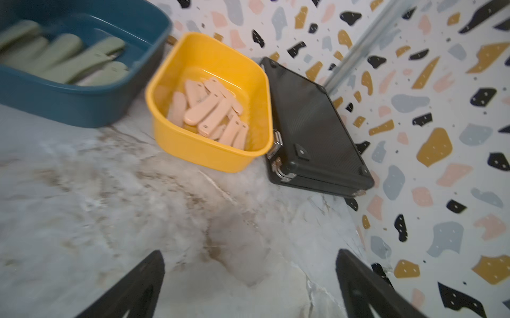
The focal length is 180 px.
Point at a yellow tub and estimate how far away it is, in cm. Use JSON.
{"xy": [200, 58], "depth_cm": 34.8}
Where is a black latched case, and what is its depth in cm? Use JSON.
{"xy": [314, 158], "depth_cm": 28.3}
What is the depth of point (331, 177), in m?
0.293
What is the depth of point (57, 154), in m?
0.182
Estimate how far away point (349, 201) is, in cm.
41.4
